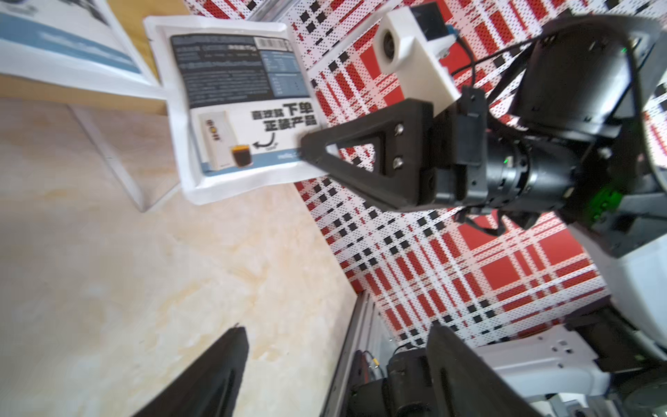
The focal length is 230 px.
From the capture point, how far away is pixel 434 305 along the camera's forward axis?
25.20 inches

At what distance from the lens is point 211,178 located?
5.24 inches

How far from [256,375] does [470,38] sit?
0.708m

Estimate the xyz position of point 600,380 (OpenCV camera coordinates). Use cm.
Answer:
(31.2, 19.4, 27.7)

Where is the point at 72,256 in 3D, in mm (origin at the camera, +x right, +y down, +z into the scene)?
(-210, 37, 185)

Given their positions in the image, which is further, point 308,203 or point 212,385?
point 308,203

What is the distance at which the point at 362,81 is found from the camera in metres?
0.592

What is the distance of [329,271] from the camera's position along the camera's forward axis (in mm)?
546

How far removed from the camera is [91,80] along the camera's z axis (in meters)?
0.092

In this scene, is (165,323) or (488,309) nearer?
(165,323)

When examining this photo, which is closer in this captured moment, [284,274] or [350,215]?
[284,274]

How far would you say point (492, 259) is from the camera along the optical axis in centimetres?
58.5

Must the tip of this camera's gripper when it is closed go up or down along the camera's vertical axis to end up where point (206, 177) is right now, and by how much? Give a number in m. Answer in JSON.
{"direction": "up", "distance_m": 0.065}

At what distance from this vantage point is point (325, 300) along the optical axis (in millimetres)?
475

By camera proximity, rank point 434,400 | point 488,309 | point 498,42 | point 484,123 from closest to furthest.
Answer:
point 484,123, point 434,400, point 498,42, point 488,309

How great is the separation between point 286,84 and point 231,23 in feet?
0.196

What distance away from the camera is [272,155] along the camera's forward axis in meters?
0.149

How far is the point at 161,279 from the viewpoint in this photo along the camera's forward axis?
0.769 feet

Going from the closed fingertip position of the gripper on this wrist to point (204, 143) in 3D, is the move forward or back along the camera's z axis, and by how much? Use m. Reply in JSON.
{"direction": "forward", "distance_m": 0.040}

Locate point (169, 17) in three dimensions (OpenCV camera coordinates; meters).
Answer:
(-0.110, -0.116, 0.153)

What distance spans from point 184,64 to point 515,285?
2.435 ft

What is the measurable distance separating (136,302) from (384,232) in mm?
531

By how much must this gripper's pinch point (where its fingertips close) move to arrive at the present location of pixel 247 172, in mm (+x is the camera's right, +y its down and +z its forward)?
(-54, -69, 45)

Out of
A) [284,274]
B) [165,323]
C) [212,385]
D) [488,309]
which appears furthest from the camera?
[488,309]

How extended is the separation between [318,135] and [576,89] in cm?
16.5

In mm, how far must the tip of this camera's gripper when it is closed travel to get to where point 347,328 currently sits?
451

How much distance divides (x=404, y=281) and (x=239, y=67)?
622mm
